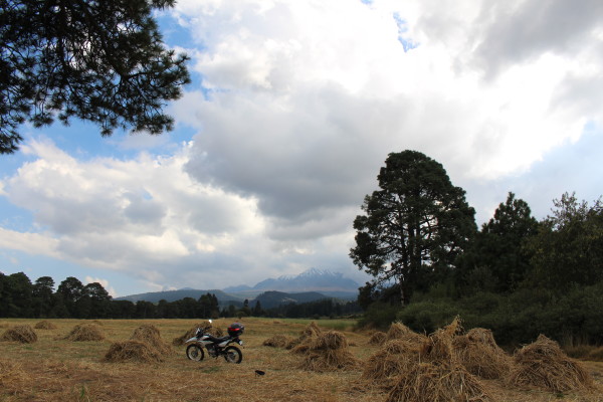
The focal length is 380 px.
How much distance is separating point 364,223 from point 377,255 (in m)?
2.87

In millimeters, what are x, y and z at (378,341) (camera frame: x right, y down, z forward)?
(3765, 6866, 18828)

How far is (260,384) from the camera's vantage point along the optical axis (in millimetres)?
7672

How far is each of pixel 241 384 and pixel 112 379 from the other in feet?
8.14

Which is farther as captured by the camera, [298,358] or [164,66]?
[298,358]

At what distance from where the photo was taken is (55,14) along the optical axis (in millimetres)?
7270

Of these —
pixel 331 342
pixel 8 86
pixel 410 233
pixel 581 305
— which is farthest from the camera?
pixel 410 233

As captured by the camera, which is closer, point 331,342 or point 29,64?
point 29,64

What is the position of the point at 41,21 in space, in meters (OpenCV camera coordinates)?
(-4.97, -3.43, 7.35)

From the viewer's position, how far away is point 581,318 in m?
13.1

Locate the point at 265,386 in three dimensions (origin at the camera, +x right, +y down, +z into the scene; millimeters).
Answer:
(-694, 3606, 7477)

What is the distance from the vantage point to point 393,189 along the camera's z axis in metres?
31.6

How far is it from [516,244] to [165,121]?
22944 millimetres

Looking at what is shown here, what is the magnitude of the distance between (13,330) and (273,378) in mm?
12691

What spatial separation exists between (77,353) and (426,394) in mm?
11742

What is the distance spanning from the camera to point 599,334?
12.6 meters

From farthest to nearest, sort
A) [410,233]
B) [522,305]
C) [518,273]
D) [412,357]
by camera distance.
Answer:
[410,233], [518,273], [522,305], [412,357]

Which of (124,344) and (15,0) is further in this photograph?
(124,344)

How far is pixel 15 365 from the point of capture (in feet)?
24.2

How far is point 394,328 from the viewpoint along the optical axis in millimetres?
15977

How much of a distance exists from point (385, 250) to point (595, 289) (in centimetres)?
1838

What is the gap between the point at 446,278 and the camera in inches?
1040

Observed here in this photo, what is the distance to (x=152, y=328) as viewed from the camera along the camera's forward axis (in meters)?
13.0
